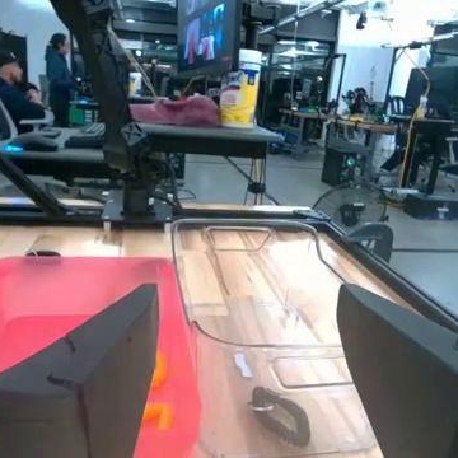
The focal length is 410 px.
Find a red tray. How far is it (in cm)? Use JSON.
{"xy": [33, 298], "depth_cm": 44.3}
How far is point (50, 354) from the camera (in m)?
0.07
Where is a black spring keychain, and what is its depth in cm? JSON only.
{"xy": [265, 400], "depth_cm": 36.0}
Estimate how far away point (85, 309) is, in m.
0.46
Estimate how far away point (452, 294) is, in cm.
244.9
